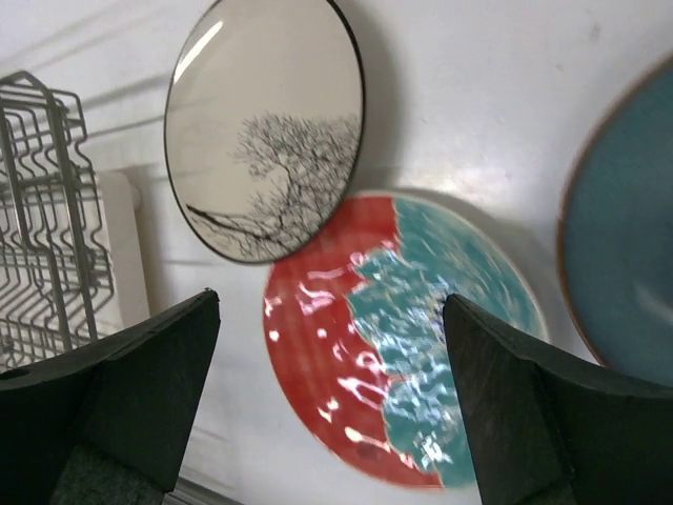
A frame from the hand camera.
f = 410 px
Which has the larger distance to the camera, the point at <55, 408> or the point at <338, 396>? Reply in plain English.
Out of the point at <55, 408> and the point at <338, 396>, the one further from the camera is the point at <338, 396>.

is the camera less than 100 millimeters away from the point at <579, 469>
True or false?
true

Camera-wise, the point at <213, 249> or the point at <468, 432>, which is closer? Reply in plain English.
Of the point at <213, 249> and the point at <468, 432>, the shallower in depth is the point at <468, 432>.

I'd like to know the distance between the point at <579, 469> and the point at <346, 216>. Reply in plain English.
The point at <346, 216> lies at a distance from the point at <579, 469> of about 237 millimeters.

Give an estimate of the distance between the point at <213, 249> and the point at <468, 432>. Reply in plain English.
The estimated distance from the point at <468, 432> to the point at <213, 249> is 276 millimeters.

distance camera the point at <346, 216>
Reply in plain English.
The distance between the lens and the point at <346, 216> is 291 millimeters.

Estimate how far from the lens the point at <85, 445> is. Reply in plain English.
The range from the camera to the point at <85, 445> is 74 millimeters.

If I drew a straight line from the point at <338, 396> to the point at <55, 408>, how long would it be? Reply in plain English.
Taking depth into account, the point at <338, 396> and the point at <55, 408> are 283 millimeters apart.

